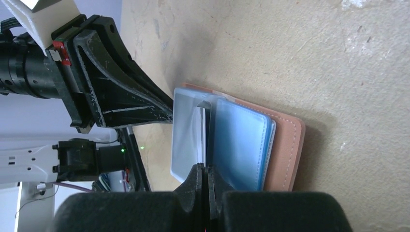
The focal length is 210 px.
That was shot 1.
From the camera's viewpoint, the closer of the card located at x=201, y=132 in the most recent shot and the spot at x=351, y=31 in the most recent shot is the spot at x=351, y=31 in the most recent shot.
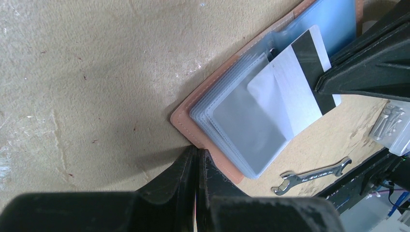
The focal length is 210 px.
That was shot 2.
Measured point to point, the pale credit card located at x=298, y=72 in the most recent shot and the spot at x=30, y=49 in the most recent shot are 14cm apart.
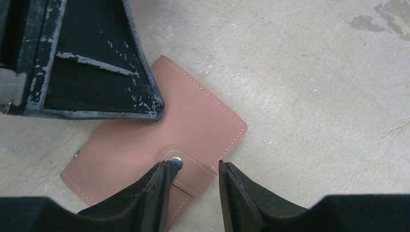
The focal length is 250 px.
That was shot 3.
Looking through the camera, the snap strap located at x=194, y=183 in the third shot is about 16cm away.
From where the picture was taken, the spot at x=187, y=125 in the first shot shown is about 20cm away.
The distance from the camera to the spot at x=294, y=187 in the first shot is 12cm.
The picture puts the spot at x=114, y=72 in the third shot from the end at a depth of 19cm.
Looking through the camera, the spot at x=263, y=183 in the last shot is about 19cm away.
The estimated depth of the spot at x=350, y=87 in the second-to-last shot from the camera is 14cm.
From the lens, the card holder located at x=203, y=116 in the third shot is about 17cm away.
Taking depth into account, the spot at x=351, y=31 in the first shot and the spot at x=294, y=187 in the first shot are 8cm apart.
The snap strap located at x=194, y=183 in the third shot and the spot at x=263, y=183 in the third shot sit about 6cm from each other.
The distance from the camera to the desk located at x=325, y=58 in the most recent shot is 21cm.
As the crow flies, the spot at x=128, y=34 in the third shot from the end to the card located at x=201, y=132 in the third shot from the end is 41cm.
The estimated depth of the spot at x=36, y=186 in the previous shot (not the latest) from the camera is 11cm.
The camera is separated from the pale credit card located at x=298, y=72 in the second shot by 14cm.
